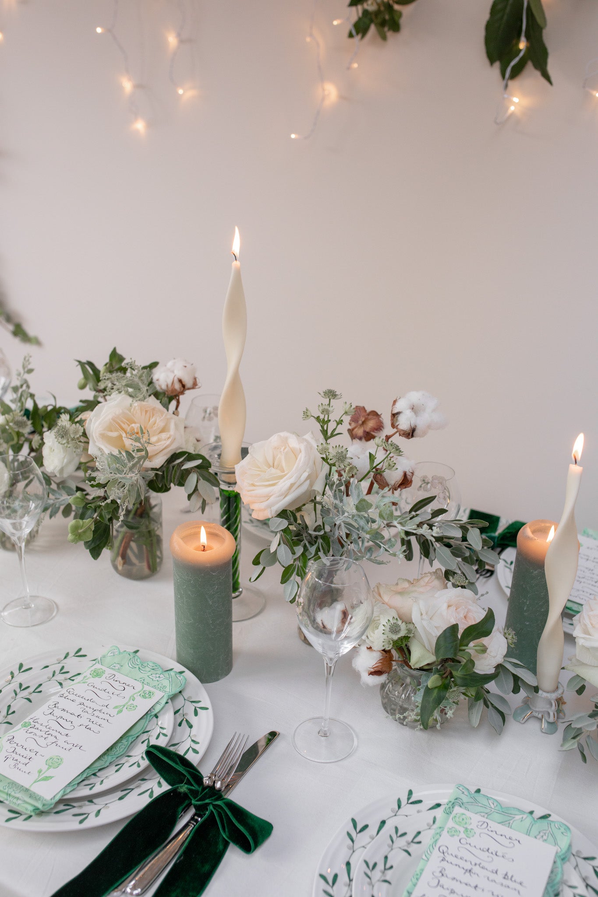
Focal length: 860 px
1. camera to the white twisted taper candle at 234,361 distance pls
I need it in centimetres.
Around 101.2 centimetres
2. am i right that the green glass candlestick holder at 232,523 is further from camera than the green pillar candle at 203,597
Yes
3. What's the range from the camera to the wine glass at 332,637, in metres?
Around 0.815 metres
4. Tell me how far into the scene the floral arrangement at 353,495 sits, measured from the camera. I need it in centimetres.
Around 91.1 centimetres
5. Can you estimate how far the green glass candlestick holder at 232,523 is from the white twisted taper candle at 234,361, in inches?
Around 7.9 inches
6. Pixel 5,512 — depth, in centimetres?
Around 100.5 centimetres
